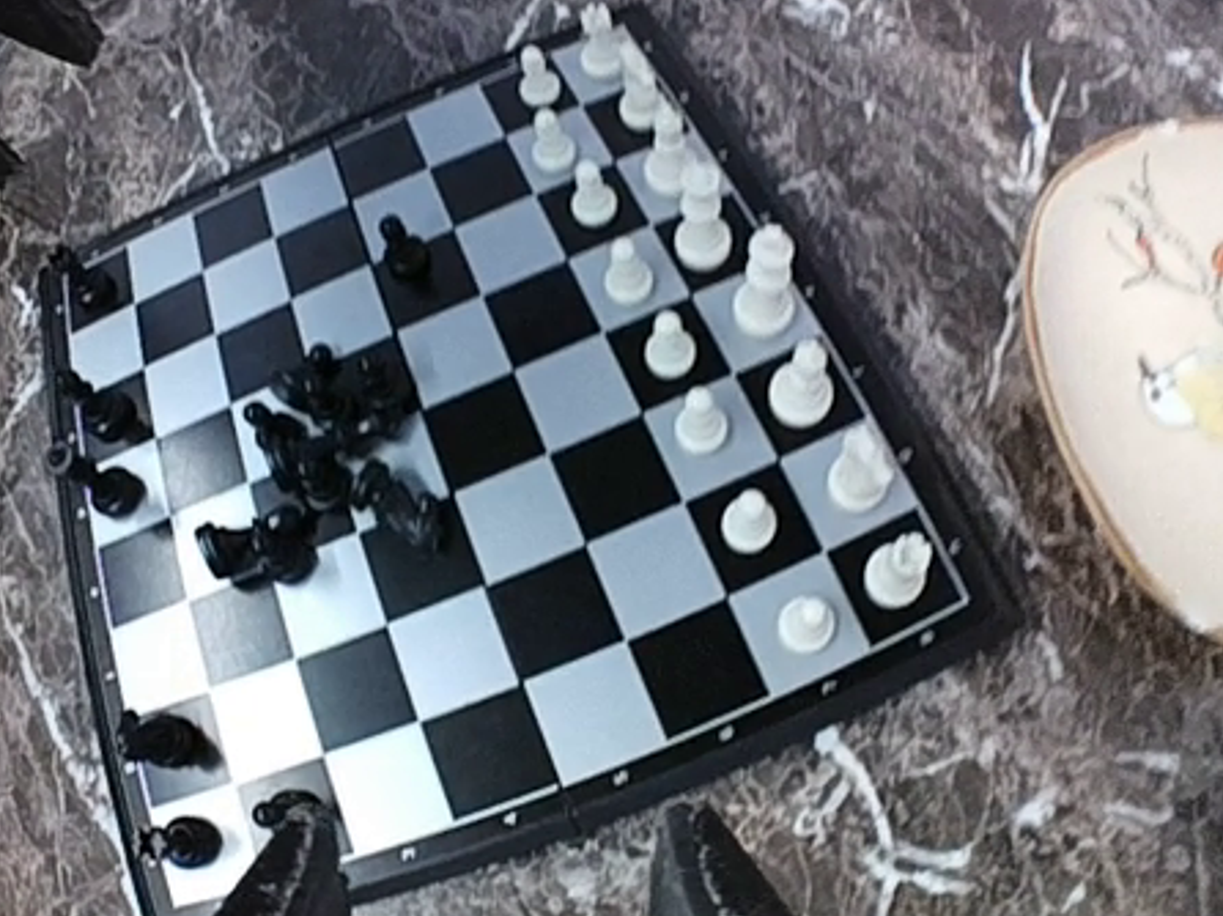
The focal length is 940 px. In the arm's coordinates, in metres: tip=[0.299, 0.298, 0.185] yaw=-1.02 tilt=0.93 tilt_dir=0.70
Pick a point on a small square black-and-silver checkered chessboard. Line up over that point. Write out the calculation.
Small square black-and-silver checkered chessboard: at (494, 697)
Where the gripper would land: (623, 825)
Gap right in the image ≈ -0.035 m
Gap up in the image ≈ 0.038 m
Image right, in the arm's axes = (cos(yaw), sin(yaw)) = (cos(-1.02), sin(-1.02)) = (0.523, -0.852)
Image up, in the arm's axes = (-sin(yaw), cos(yaw)) = (0.852, 0.523)
Move = gap right × image right + gap up × image up = -0.035 × (0.523, -0.852) + 0.038 × (0.852, 0.523) = (0.014, 0.050) m
Target = tip + move = (0.299, 0.298) + (0.014, 0.050) = (0.313, 0.348) m
Distance to move = √(0.014² + 0.050²) = 0.052 m
Already lined up (within 0.02 m)? 0.052 ≥ 0.02, so no
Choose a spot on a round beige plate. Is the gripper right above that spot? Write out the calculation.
Round beige plate: at (1213, 267)
Where the gripper would land: (623, 825)
Gap right in the image ≈ 0.229 m
Gap up in the image ≈ 0.160 m
Image right, in the arm's axes = (cos(yaw), sin(yaw)) = (cos(-1.02), sin(-1.02)) = (0.523, -0.852)
Image up, in the arm's axes = (-sin(yaw), cos(yaw)) = (0.852, 0.523)
Move = gap right × image right + gap up × image up = 0.229 × (0.523, -0.852) + 0.160 × (0.852, 0.523) = (0.256, -0.111) m
Target = tip + move = (0.299, 0.298) + (0.256, -0.111) = (0.555, 0.187) m
Distance to move = √(0.256² + (-0.111)²) = 0.279 m
Lined up (within 0.02 m)? 0.279 ≥ 0.02, so no
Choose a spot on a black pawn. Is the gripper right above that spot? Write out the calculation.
Black pawn: at (116, 492)
Where the gripper would land: (623, 825)
Gap right in the image ≈ -0.168 m
Gap up in the image ≈ 0.107 m
Image right, in the arm's axes = (cos(yaw), sin(yaw)) = (cos(-1.02), sin(-1.02)) = (0.523, -0.852)
Image up, in the arm's axes = (-sin(yaw), cos(yaw)) = (0.852, 0.523)
Move = gap right × image right + gap up × image up = -0.168 × (0.523, -0.852) + 0.107 × (0.852, 0.523) = (0.003, 0.199) m
Target = tip + move = (0.299, 0.298) + (0.003, 0.199) = (0.302, 0.497) m
Distance to move = √(0.003² + 0.199²) = 0.199 m
Lined up (within 0.02 m)? 0.199 ≥ 0.02, so no
